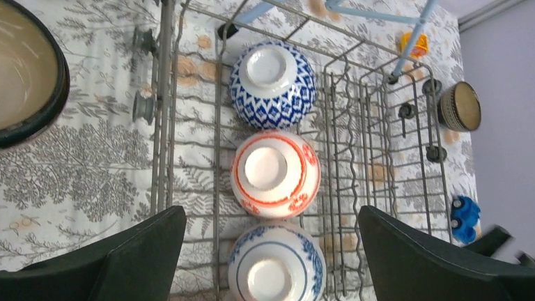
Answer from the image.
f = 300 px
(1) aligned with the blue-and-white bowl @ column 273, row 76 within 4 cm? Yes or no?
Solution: No.
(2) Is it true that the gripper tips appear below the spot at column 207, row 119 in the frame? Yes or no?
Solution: Yes.
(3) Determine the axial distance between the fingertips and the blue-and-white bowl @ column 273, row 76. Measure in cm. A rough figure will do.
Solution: 22 cm.
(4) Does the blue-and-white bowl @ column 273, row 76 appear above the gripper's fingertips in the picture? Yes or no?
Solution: Yes.
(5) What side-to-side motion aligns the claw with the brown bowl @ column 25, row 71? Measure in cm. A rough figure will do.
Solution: 20 cm to the left.
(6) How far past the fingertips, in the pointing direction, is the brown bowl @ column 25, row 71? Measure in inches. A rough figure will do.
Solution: 5 in.
